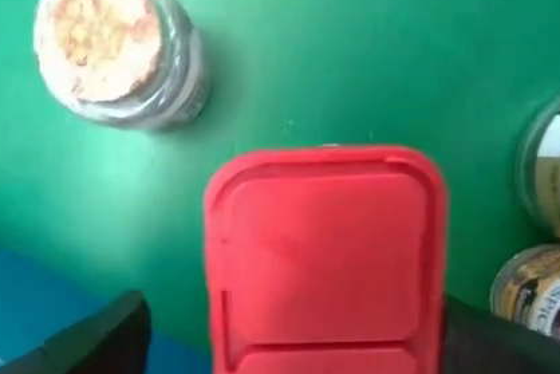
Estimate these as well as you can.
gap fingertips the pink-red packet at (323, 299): 26 mm
